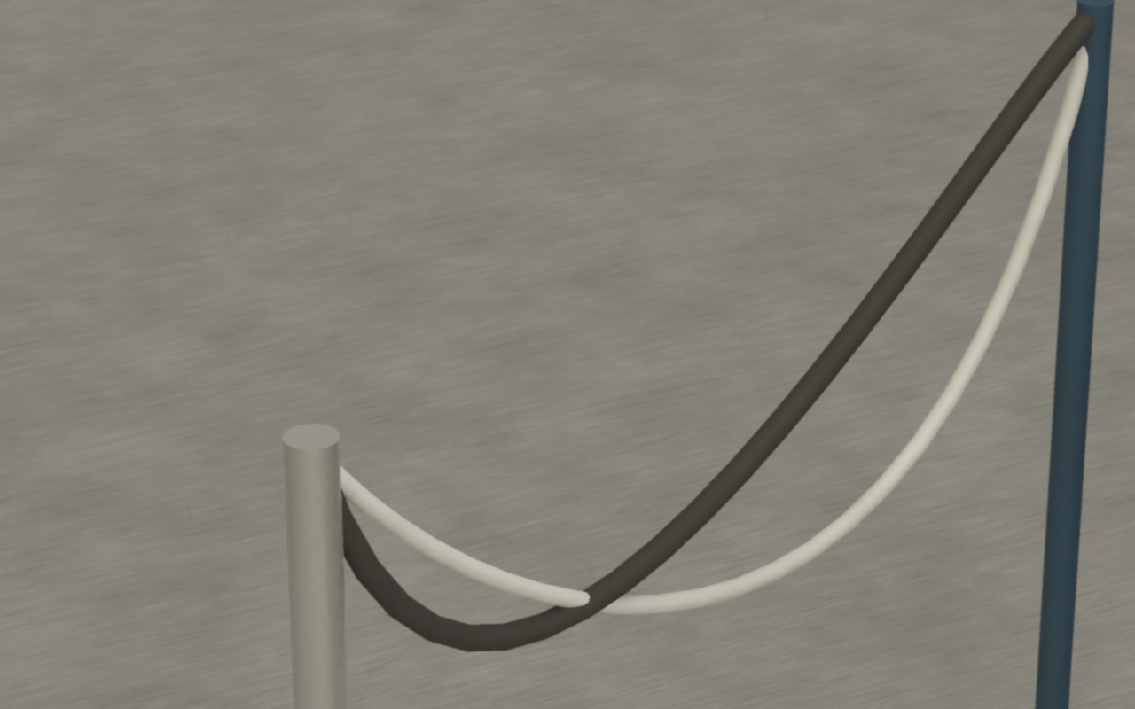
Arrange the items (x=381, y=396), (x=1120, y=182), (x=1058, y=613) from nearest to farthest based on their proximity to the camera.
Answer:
1. (x=1058, y=613)
2. (x=381, y=396)
3. (x=1120, y=182)

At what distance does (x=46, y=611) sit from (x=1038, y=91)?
0.658 meters

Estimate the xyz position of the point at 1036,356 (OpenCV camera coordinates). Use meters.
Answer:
(0.264, 0.001, 2.210)

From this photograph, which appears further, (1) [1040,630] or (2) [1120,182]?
(2) [1120,182]

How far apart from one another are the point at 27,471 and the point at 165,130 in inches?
18.09

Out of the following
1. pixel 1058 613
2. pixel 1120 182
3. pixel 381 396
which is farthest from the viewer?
pixel 1120 182

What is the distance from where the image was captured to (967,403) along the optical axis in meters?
2.158

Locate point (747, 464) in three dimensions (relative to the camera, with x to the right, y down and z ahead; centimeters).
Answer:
(6.9, 4.2, 149.0)

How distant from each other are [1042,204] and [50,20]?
1247mm

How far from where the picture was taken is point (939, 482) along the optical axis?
207.7 centimetres

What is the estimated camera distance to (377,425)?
84.11 inches

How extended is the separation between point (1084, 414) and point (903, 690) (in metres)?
0.306

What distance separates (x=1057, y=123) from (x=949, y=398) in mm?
117

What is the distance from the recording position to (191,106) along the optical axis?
2.535 metres

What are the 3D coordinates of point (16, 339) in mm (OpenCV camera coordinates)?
(-314, -8, 2232)

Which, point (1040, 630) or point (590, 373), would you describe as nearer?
point (1040, 630)

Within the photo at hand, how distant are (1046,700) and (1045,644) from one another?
27mm

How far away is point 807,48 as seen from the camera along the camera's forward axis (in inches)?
103.25

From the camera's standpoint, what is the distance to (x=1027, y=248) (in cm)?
156.2

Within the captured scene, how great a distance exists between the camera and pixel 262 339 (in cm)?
223.1

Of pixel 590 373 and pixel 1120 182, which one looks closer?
pixel 590 373

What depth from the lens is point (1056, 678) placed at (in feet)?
5.492

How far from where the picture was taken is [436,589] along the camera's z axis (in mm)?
1976
